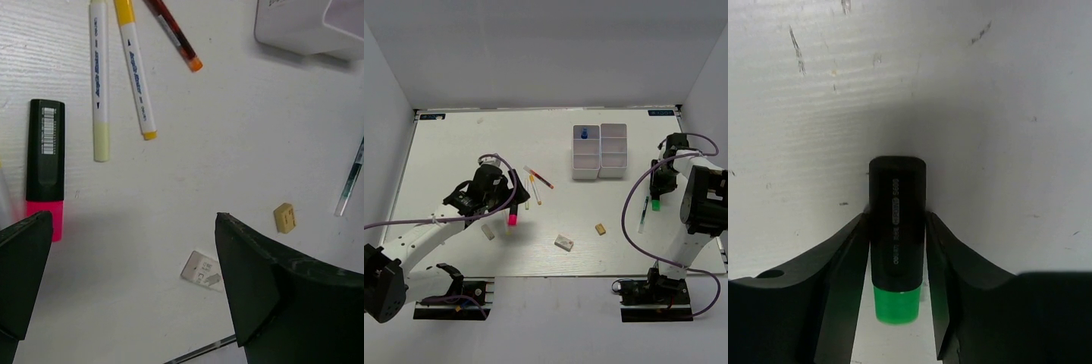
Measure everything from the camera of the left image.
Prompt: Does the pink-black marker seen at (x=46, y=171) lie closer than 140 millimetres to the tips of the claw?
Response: yes

